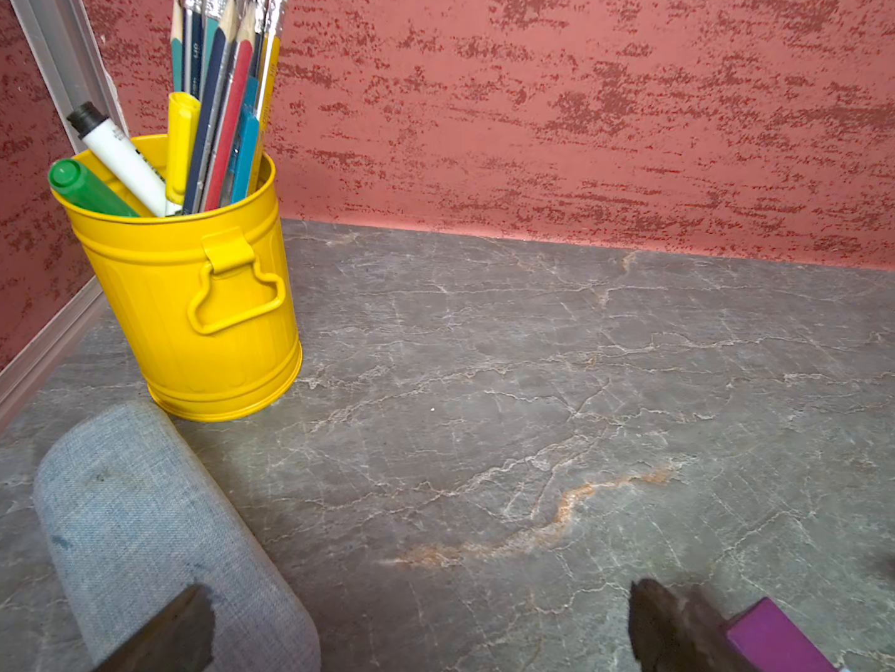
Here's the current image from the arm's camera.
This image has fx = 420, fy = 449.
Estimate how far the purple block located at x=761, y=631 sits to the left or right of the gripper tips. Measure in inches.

5.1 inches to the right

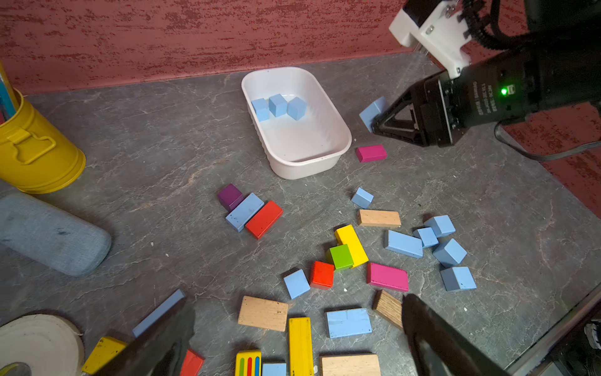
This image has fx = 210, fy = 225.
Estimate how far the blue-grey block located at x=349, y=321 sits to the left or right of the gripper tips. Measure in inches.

2.8 inches to the right

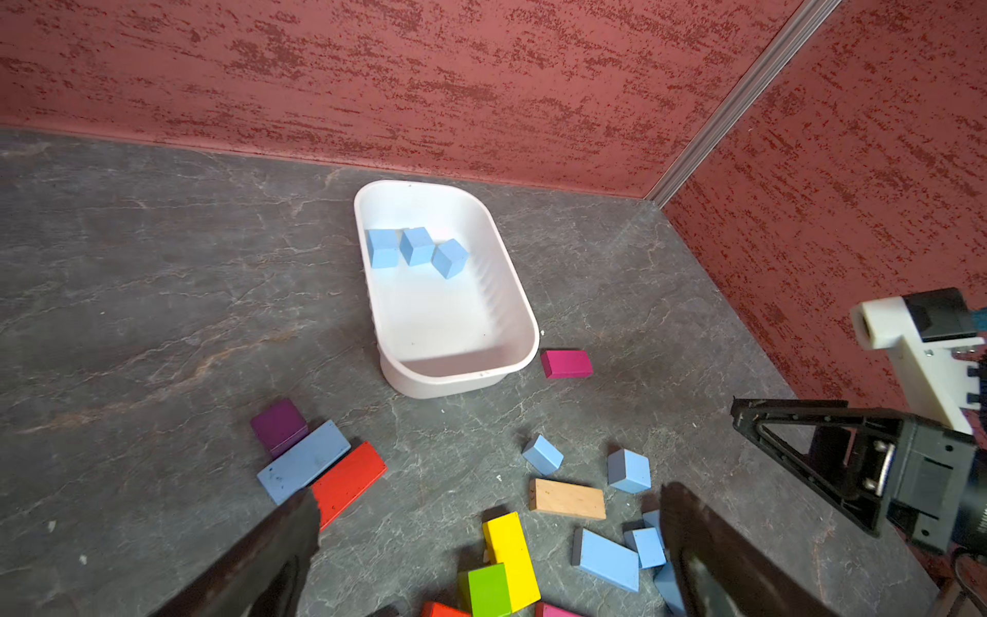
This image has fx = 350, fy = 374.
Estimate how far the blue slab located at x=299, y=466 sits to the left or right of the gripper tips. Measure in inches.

5.7 inches to the left

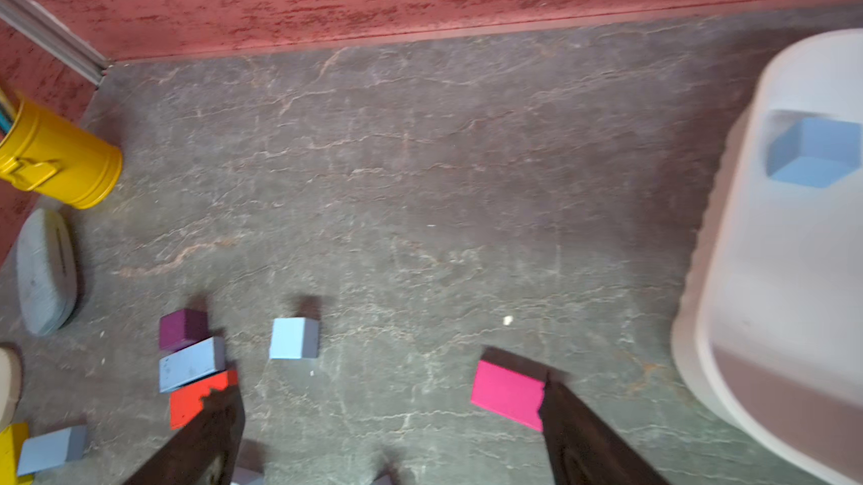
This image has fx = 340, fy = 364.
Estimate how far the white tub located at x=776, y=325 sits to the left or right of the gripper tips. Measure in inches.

9.9 inches to the right

